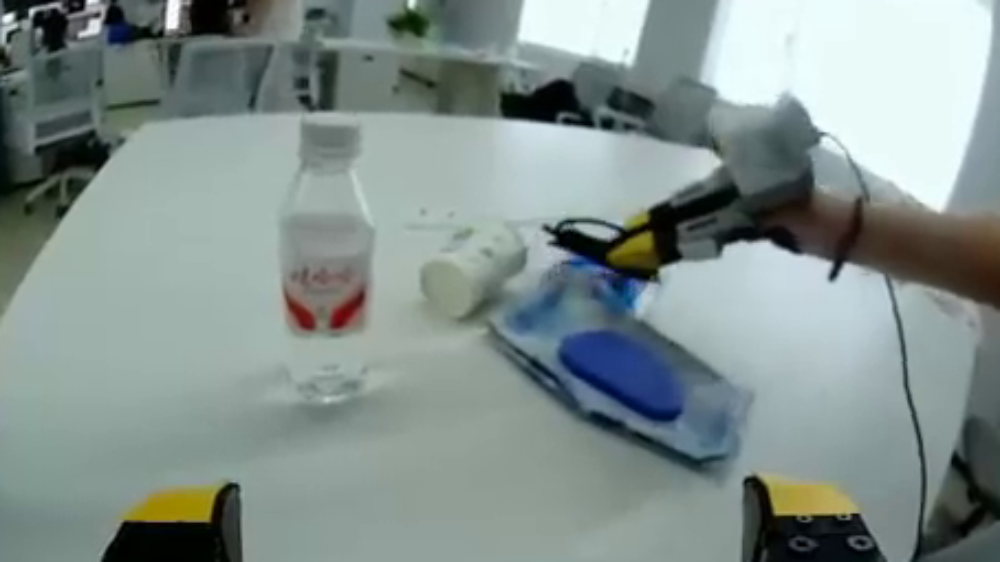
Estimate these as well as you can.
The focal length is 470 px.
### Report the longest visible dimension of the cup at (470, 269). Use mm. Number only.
105

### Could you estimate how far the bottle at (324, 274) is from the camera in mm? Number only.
233

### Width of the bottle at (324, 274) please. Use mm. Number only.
50

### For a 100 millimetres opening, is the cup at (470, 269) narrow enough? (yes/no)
Yes

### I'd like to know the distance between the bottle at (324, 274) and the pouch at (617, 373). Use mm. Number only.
231

